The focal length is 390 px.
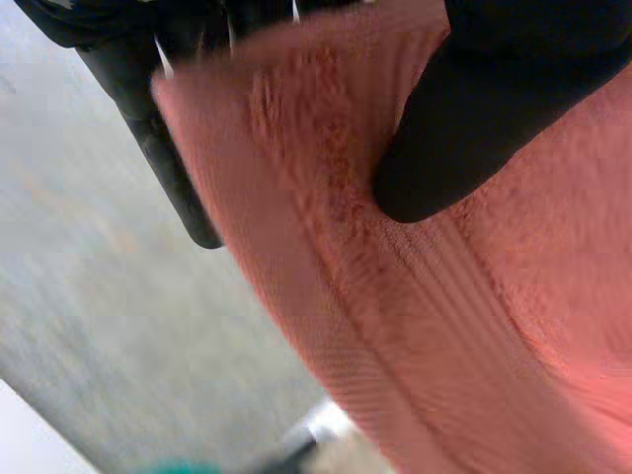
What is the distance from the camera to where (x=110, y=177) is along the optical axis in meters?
0.633

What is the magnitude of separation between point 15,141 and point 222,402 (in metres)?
0.538

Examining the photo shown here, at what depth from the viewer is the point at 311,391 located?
0.697 m

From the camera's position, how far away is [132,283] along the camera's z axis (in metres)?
0.637

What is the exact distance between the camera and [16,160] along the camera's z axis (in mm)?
604

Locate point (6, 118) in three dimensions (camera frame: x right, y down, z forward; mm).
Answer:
(-487, -190, 602)

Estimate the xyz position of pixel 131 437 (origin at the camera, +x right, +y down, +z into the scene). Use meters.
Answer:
(-0.304, 0.325, 0.630)

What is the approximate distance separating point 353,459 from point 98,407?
0.421m

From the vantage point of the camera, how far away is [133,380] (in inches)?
24.94

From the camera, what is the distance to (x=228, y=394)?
0.665m

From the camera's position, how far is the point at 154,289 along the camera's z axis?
64.4 cm

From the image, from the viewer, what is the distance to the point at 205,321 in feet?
2.167

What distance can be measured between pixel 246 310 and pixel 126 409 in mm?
248

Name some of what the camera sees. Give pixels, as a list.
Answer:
- towel [473, 325]

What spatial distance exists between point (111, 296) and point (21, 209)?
0.631 ft
